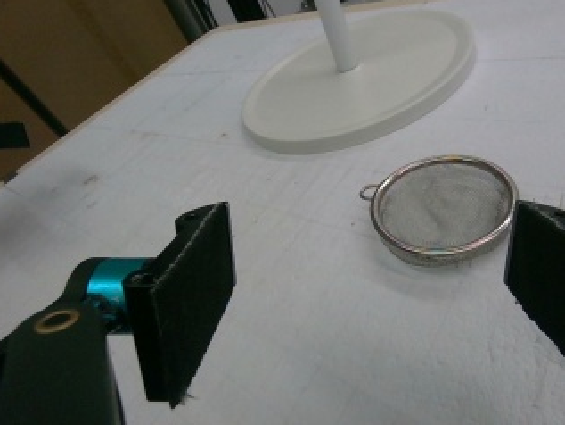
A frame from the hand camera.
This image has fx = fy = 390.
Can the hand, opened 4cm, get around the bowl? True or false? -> false
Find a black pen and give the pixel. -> black pen not found
